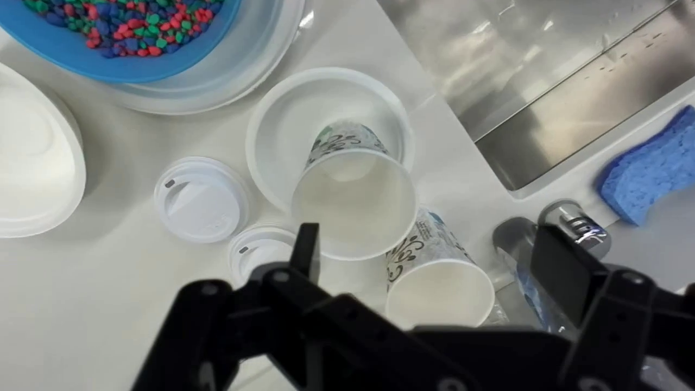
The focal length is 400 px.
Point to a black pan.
Black pan not visible
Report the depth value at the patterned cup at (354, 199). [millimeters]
352
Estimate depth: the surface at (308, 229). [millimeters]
147
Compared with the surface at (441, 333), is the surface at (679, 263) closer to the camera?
Nope
